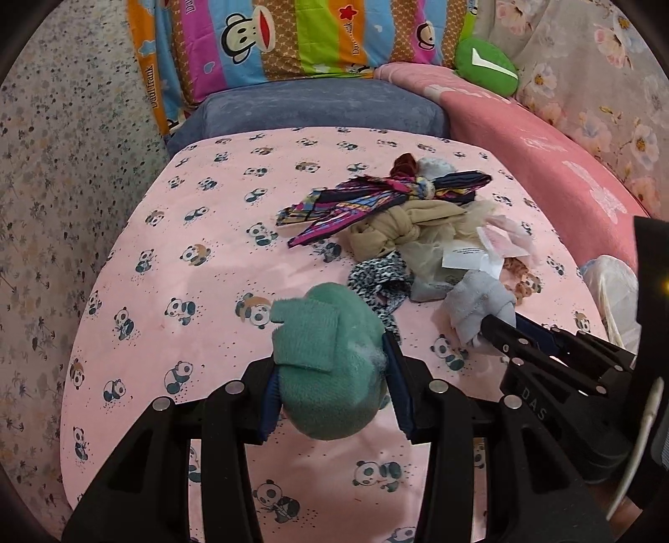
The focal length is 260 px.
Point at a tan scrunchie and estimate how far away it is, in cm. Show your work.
Position in the image: (372, 238)
Edge pixels: (396, 206), (413, 241)
Size in the image = √((413 − 396)² + (241 − 206)²) = 39 px
Actual size ≈ 3.6 cm
Distance = focal length × actual size / size in the image = 260 × 3.6 / 39 = 24.0 cm
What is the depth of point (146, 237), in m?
0.27
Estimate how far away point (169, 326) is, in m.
0.20
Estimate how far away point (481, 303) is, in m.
0.17
